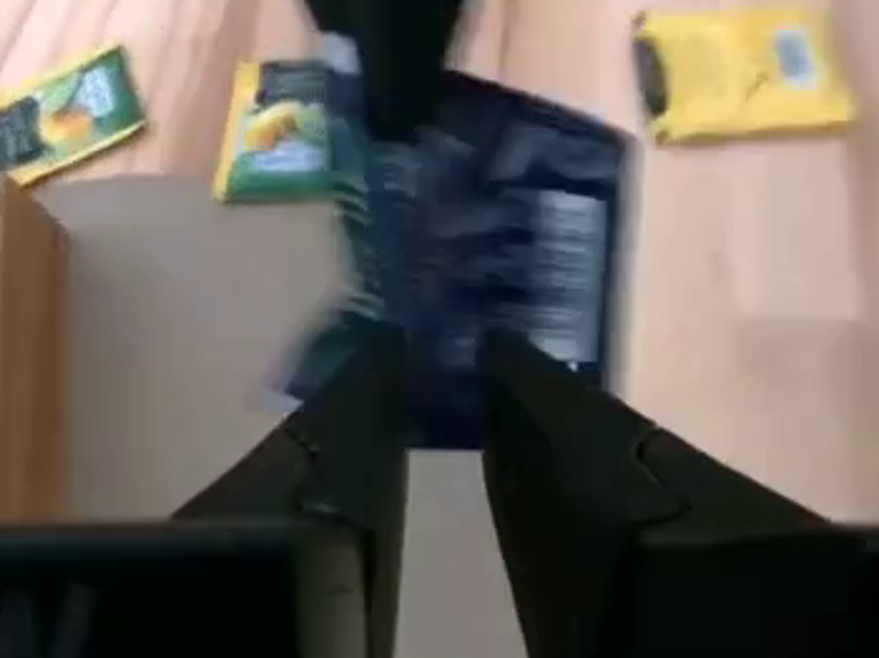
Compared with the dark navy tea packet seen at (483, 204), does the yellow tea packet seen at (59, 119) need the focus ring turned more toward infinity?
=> Yes
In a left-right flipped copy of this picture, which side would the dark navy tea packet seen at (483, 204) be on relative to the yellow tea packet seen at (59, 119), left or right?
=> Left
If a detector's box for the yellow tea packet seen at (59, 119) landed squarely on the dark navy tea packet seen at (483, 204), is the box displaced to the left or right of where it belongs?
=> Right
